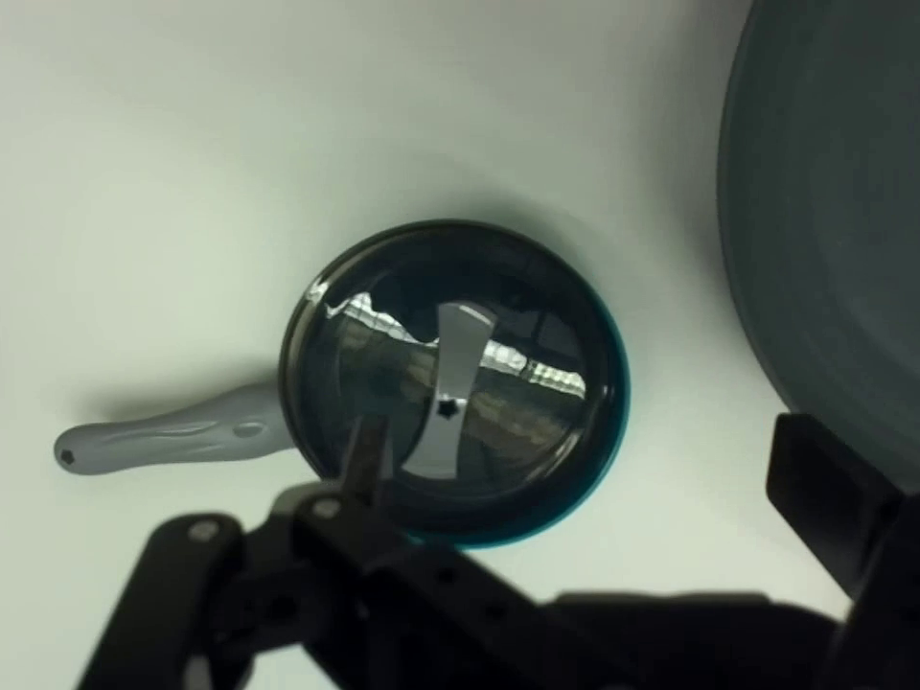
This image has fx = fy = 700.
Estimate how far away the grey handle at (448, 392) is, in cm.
24.9
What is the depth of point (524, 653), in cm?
7.7
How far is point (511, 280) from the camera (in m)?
0.235
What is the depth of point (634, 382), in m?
0.258
